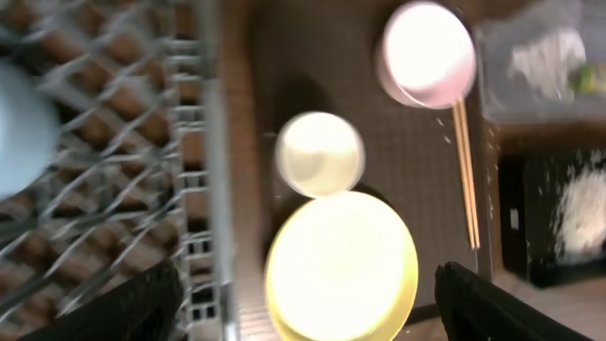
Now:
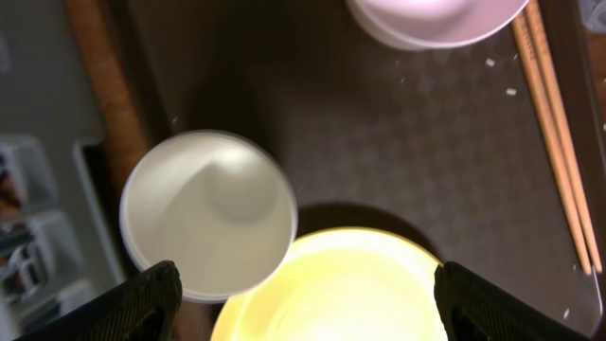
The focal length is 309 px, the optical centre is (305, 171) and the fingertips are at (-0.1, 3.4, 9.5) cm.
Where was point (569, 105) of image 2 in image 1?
[472, 153]
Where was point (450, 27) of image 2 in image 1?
[425, 98]
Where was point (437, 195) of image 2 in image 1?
[404, 190]
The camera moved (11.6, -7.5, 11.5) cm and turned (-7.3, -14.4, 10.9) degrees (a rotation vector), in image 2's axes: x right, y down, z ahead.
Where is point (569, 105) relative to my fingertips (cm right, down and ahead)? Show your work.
Match in image 1: (472, 153)
Lens distortion: small
Corrected for the turn = (472, 153) rotated by (7.3, 14.4, -10.9) degrees = (584, 58)
Disparity in y = 58 - 105 = -47 px
Pixels from centre = 58 - 171 = -113 px
Depth = (focal length * move down - pixels from centre * move ahead) / disparity = (309 * (-7.5) - (-113) * 11.5) / (-47) = (-2317.5 - (-1299.5)) / (-47) = -1018 / (-47) = 21.7 cm
Right of the camera: about 18.9 cm
Down from the camera: about -4.7 cm
From the fingertips = (right, down, depth) - fingertips = (18.9, -4.7, 21.7) - (-0.1, 3.4, 9.5) = (19.0, -8.1, 12.2) cm
Between the fingers? no
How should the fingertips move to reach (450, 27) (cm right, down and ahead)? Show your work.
Match in image 1: (425, 98)
Lens distortion: small
Corrected for the turn = (425, 98) rotated by (7.3, 14.4, -10.9) degrees = (510, 7)
Disparity in x = 510 - 450 = 60 px
Pixels from centre = 510 - 305 = 205 px
Depth = (focal length * move right - pixels from centre * move ahead) / disparity = (309 * 11.6 - 205 * 11.5) / 60 = (3584.4 - 2357.5) / 60 = 1226.9 / 60 = 20.4 cm
Right of the camera: about 9.7 cm
Down from the camera: about -9.5 cm
From the fingertips = (right, down, depth) - fingertips = (9.7, -9.5, 20.4) - (-0.1, 3.4, 9.5) = (9.8, -12.9, 10.9) cm
Between the fingers? no
